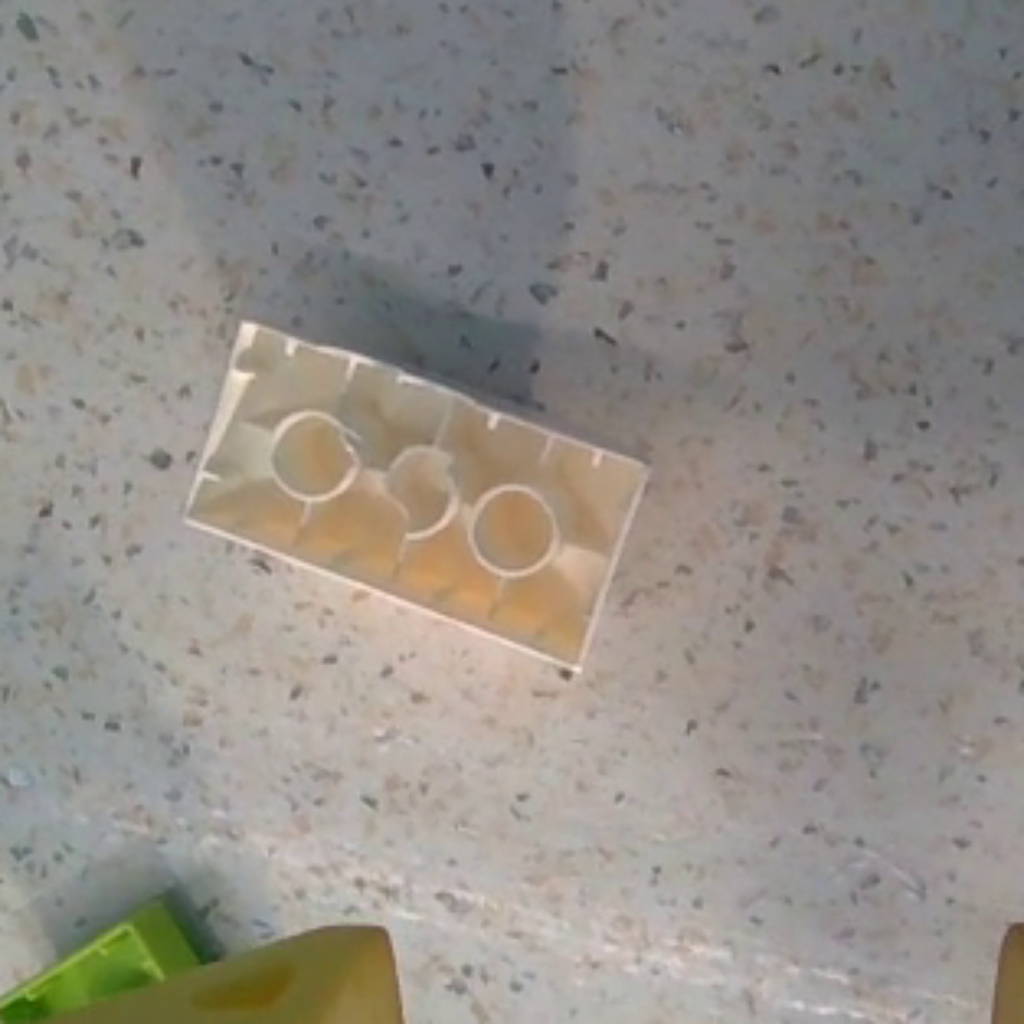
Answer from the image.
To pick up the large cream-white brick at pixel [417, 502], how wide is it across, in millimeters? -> about 31 mm
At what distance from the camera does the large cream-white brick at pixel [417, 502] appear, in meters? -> about 0.186 m
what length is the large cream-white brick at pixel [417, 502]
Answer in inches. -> about 2.5 in
